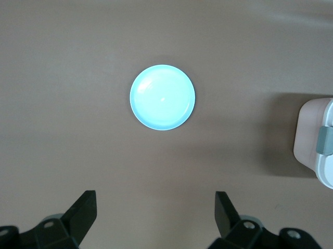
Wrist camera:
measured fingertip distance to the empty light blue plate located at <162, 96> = 44.9 cm
